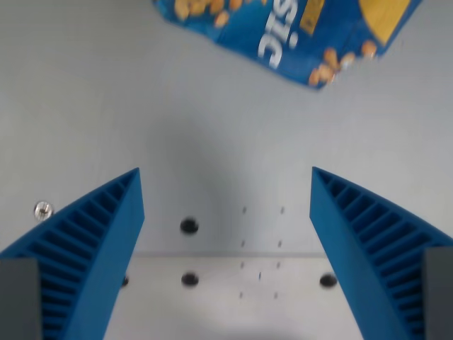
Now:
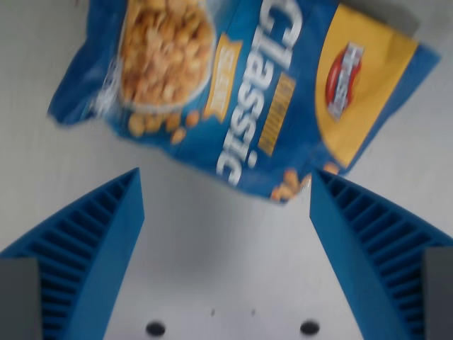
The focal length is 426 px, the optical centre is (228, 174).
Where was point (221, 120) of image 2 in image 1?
[264, 1]
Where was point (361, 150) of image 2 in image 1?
[399, 27]
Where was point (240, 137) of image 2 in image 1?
[282, 19]
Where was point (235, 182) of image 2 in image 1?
[275, 65]
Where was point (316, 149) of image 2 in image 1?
[356, 26]
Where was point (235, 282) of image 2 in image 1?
[267, 178]
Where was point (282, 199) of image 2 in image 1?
[320, 82]
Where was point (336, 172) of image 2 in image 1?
[374, 50]
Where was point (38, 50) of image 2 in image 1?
out of view
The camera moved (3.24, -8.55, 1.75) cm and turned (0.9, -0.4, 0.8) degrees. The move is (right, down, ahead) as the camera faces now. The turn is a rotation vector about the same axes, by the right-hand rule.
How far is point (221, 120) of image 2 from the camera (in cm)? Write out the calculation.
In image 1: (264, 1)
Lens distortion: small
Corrected for the turn = (264, 1) rotated by (-0.9, 0.4, -0.8) degrees = (264, 8)
Disparity in y = 8 - 120 = -112 px
Pixels from centre = 8 - 174 = -166 px
Depth = (focal length * move down - pixels from centre * move ahead) / disparity = (426 * (-8.55) - (-166) * 1.75) / (-112) = (-3642.3 - (-290.5)) / (-112) = -3351.8 / (-112) = 29.9 cm
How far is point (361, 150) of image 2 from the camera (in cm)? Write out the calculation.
In image 1: (399, 27)
Lens distortion: small
Corrected for the turn = (399, 27) rotated by (-0.9, 0.4, -0.8) degrees = (400, 32)
Disparity in y = 32 - 150 = -118 px
Pixels from centre = 32 - 174 = -142 px
Depth = (focal length * move down - pixels from centre * move ahead) / disparity = (426 * (-8.55) - (-142) * 1.75) / (-118) = (-3642.3 - (-248.5)) / (-118) = -3393.8 / (-118) = 28.8 cm
